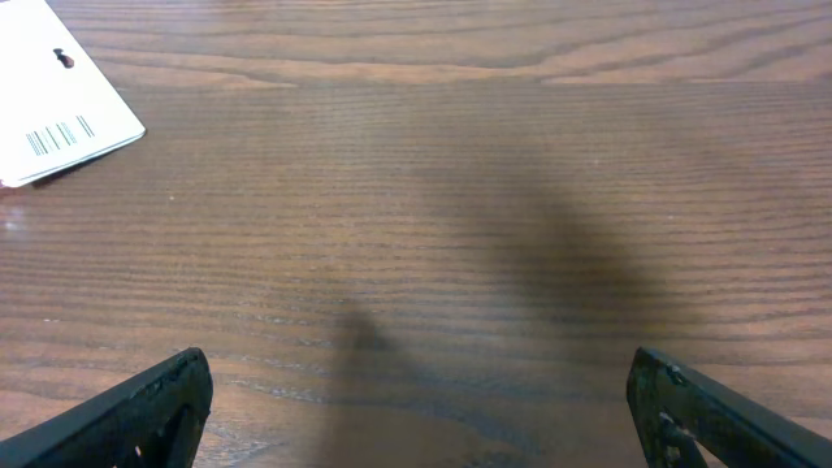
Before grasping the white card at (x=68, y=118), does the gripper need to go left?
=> yes
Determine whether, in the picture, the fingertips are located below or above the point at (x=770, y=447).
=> above
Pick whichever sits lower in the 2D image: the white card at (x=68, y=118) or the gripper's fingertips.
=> the gripper's fingertips
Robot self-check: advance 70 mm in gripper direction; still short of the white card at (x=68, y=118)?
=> yes
